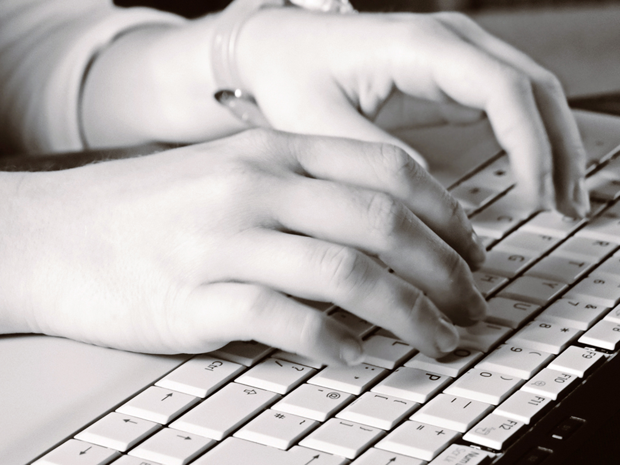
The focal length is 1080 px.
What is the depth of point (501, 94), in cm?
33.5
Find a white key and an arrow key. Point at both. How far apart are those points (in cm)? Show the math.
White key: pixel (225, 411), depth ≈ 25.0 cm
Arrow key: pixel (117, 431), depth ≈ 24.5 cm
Gap in the image plane ≈ 2.4 cm
Depth gap = 25.0 − 24.5 = 0.5 cm
Distance = √(gap in the image plane² + depth gap²) = √(2.4² + 0.5²) = 2.5 cm
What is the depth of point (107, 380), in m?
0.27
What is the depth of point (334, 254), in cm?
26.3
